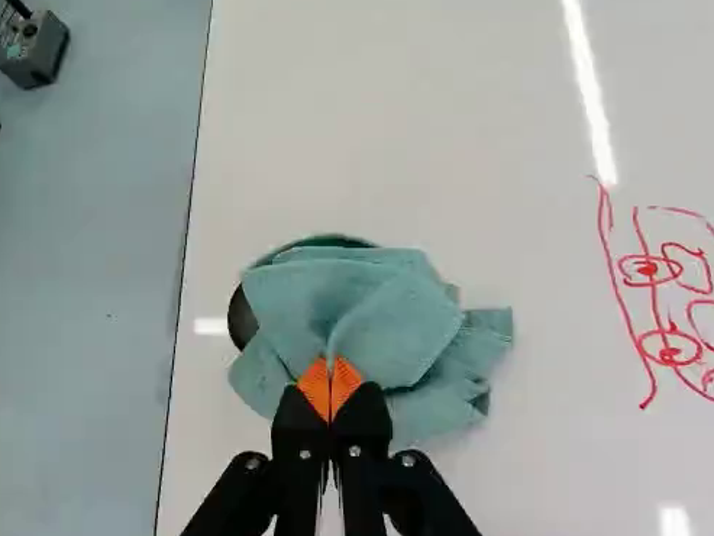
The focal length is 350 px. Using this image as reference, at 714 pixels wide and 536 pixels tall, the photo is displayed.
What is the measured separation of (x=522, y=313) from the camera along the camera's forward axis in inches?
9.88

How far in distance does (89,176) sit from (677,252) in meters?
1.894

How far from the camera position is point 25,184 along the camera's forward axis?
153.3 centimetres

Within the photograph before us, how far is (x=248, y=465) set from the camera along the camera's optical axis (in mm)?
111

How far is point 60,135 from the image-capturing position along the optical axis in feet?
5.271

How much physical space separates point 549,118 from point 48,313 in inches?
66.62

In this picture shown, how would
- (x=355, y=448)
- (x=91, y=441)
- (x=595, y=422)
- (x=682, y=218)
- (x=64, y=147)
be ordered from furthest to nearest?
(x=64, y=147) > (x=91, y=441) > (x=682, y=218) > (x=595, y=422) > (x=355, y=448)

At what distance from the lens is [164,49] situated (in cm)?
166.3

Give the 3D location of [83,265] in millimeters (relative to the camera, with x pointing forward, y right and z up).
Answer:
(1305, -1099, 12)

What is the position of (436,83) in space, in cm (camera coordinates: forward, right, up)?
(35.0, 7.2, 16.8)

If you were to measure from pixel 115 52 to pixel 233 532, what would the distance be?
231.2 centimetres

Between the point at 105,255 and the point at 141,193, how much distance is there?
28.9 cm

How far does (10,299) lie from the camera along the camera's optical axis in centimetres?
130.3

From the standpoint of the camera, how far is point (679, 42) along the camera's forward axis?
1.051ft

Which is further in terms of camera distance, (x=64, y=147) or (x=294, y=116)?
(x=64, y=147)

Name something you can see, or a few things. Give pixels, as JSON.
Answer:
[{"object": "dark round fitting", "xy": [244, 319]}, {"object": "towel", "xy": [358, 316]}]

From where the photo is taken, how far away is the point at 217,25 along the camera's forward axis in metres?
0.438

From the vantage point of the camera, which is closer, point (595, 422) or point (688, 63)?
point (595, 422)
